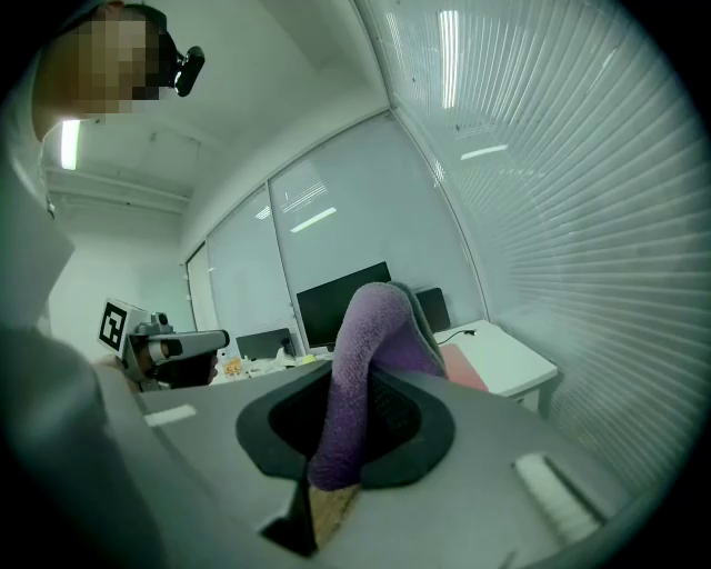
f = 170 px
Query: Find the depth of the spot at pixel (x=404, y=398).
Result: approximately 0.062 m
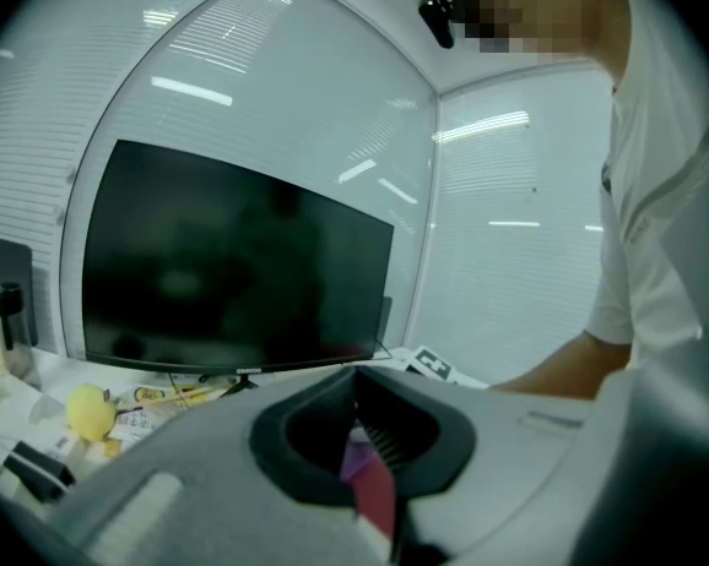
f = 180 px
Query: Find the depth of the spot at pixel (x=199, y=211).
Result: approximately 0.233 m
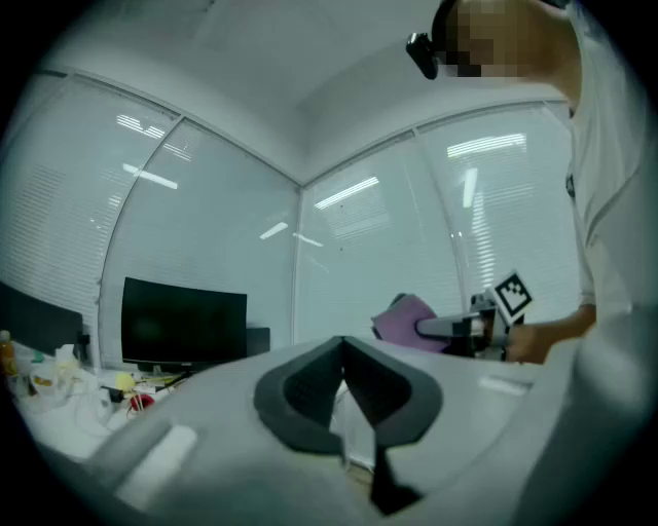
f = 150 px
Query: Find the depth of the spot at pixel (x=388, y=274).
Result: approximately 0.905 m
